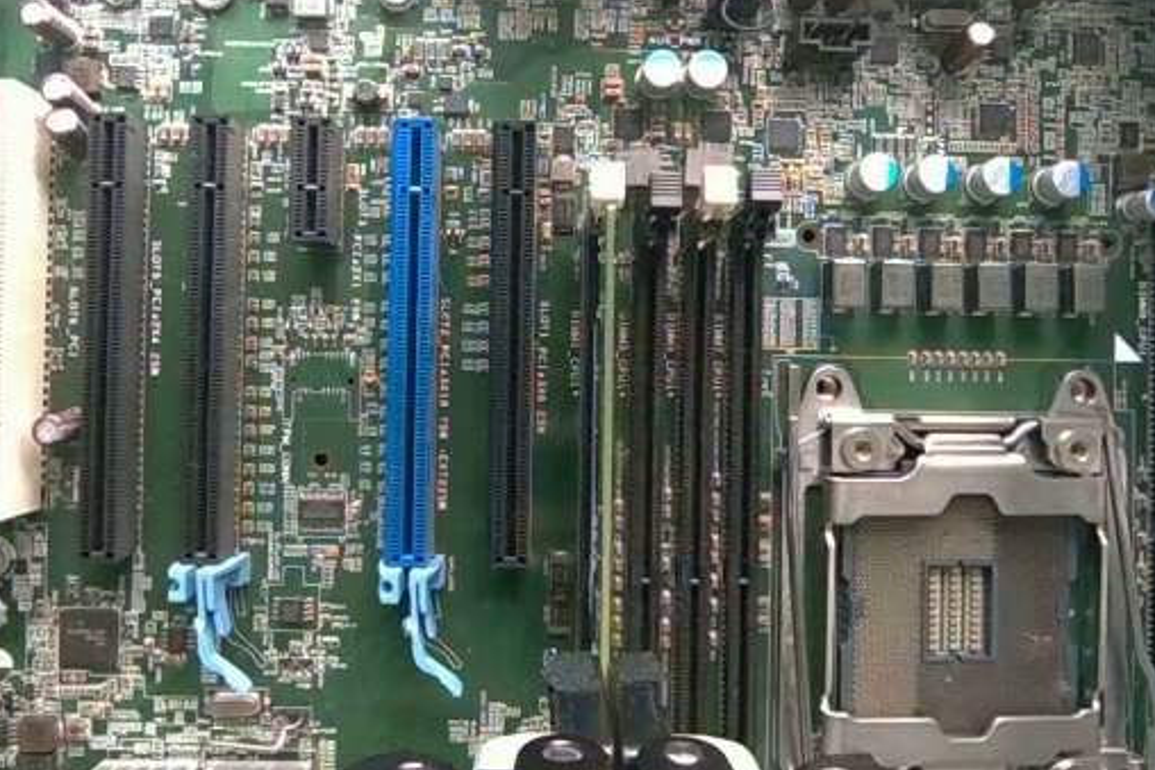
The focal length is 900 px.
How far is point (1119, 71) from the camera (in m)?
0.197
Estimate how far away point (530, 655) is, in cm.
19.0
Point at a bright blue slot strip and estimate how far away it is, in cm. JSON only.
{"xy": [412, 360], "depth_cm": 18.3}
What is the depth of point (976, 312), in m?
0.190
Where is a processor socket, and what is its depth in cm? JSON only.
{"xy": [960, 587], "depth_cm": 19.1}
